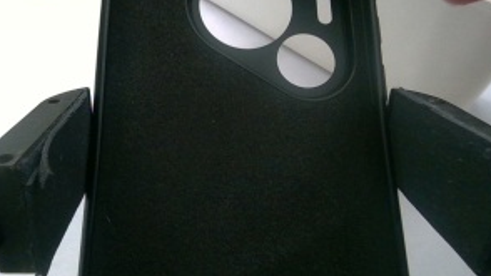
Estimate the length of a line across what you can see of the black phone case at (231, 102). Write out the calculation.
Real span ~ 7.2 cm
Opposite edges: (95, 102), (384, 104)
Span in pixels = sqrt((384 - 95)**2 + (104 - 102)**2) = 289 px
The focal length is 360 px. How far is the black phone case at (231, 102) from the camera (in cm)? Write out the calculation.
Distance from the camera = focal length * real span / span in pixels = 360 * 7.2 / 289 = 9.0 cm
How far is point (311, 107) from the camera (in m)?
0.09
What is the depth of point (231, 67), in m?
0.09
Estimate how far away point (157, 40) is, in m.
0.10
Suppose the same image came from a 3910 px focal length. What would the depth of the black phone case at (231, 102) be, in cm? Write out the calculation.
Distance from the camera = focal length * real span / span in pixels = 3910 * 7.2 / 289 = 97.4 cm
